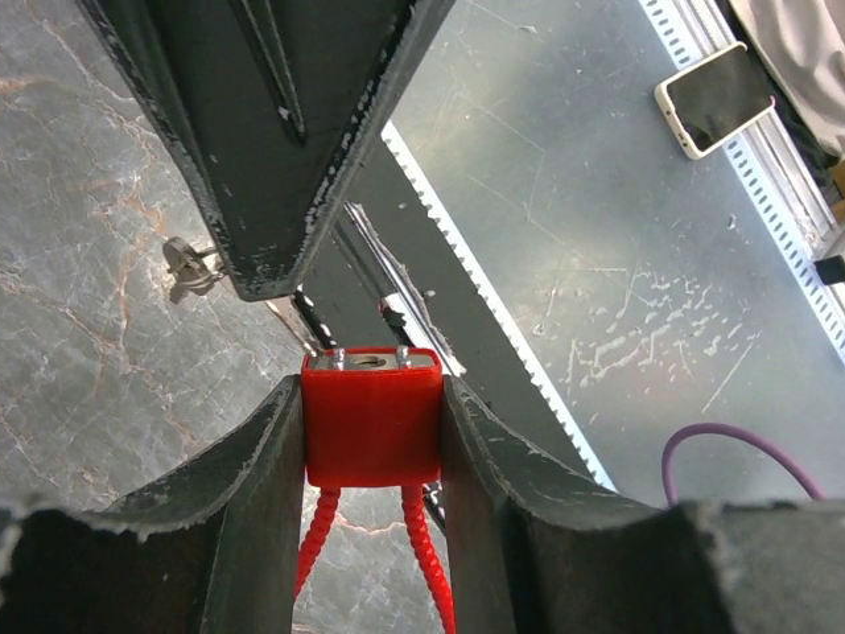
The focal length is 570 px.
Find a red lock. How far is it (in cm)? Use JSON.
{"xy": [370, 386], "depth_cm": 13.0}
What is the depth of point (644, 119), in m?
0.523
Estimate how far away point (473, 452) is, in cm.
9.5
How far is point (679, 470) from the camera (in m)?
0.457
